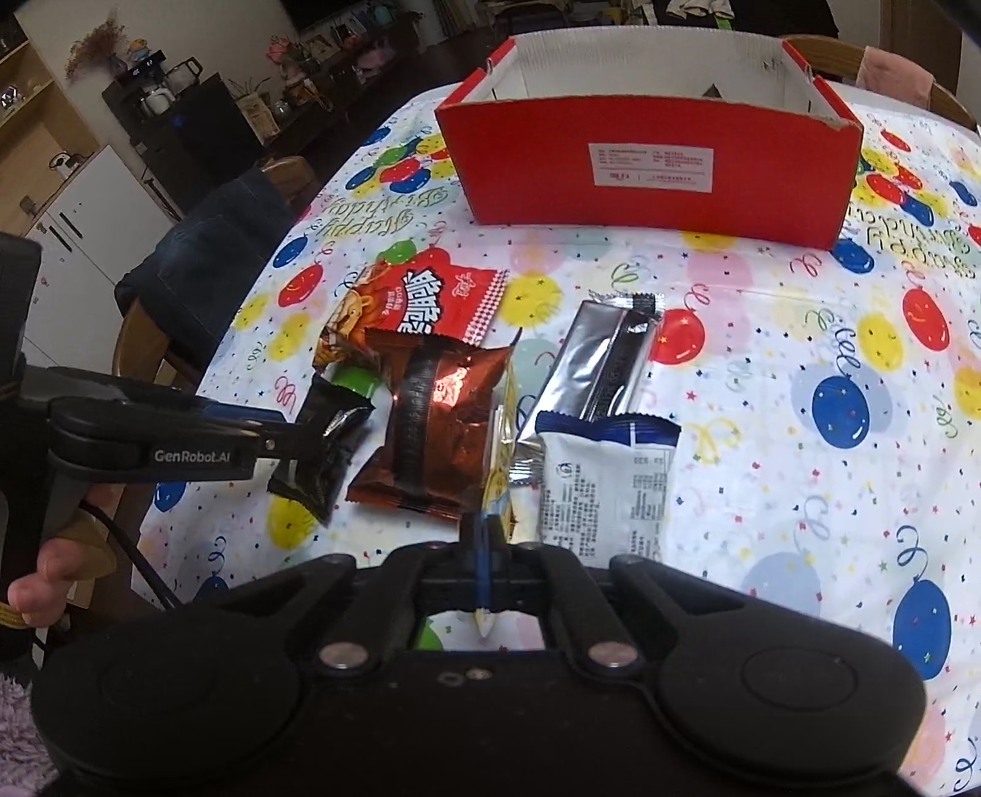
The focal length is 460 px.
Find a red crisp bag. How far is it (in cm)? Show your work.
Location: (423, 294)
Edge pixels: (333, 312), (504, 289)
Size in pixels = sqrt((504 - 333)^2 + (312 - 289)^2) = 173 px
Physical size: about 11.3 cm
Distance = focal length * physical size / size in pixels = 460 * 11.3 / 173 = 30.0 cm
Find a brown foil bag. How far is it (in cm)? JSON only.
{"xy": [427, 466], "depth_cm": 20.4}
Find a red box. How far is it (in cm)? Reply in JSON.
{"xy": [580, 125], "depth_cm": 23.6}
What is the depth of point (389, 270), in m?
0.297
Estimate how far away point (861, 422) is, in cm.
18.5
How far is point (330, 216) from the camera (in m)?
0.436
